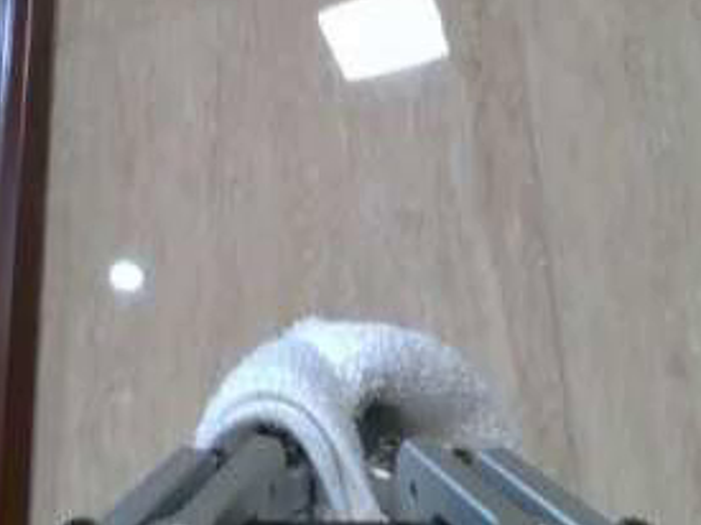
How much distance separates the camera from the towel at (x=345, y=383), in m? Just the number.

0.190

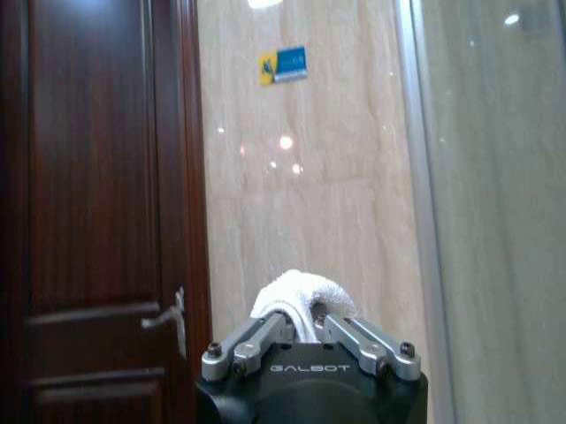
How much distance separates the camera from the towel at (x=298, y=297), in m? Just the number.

0.179

